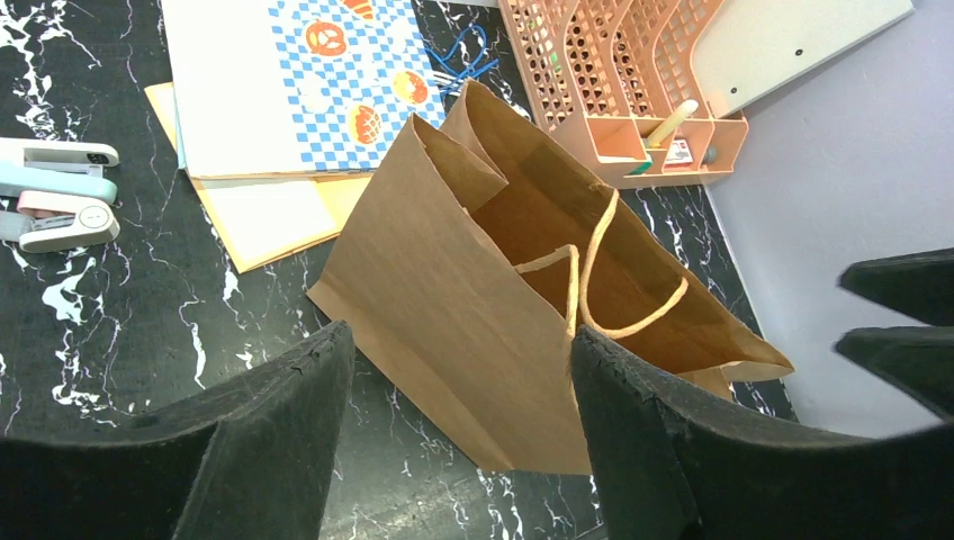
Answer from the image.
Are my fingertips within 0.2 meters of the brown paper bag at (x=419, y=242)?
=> Yep.
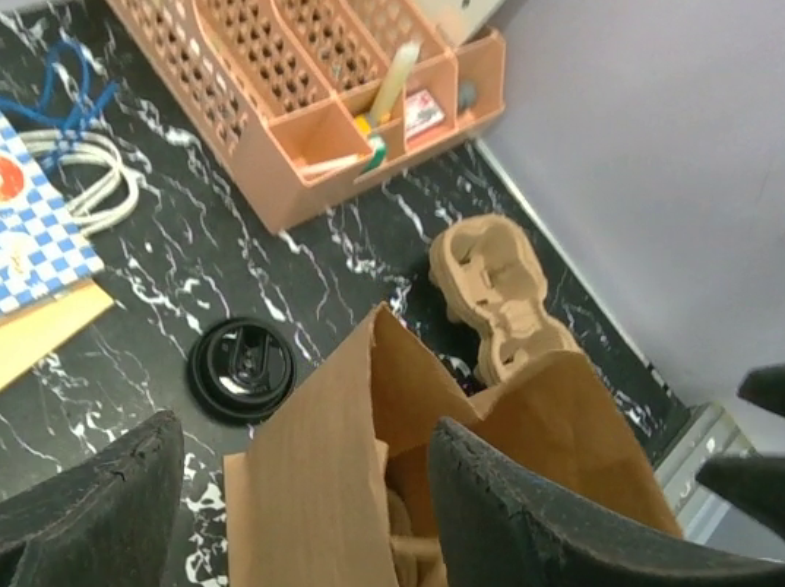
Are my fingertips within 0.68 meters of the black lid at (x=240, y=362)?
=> Yep.
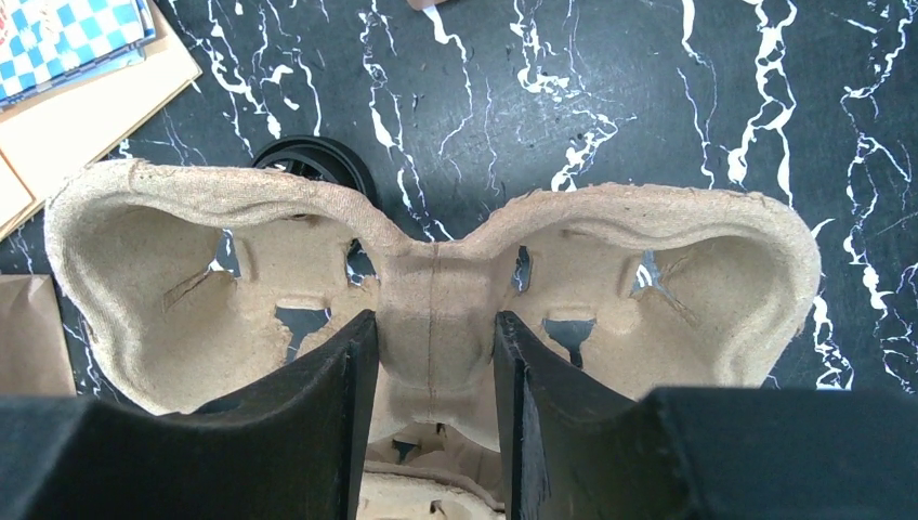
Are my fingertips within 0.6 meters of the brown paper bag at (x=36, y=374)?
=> Yep.
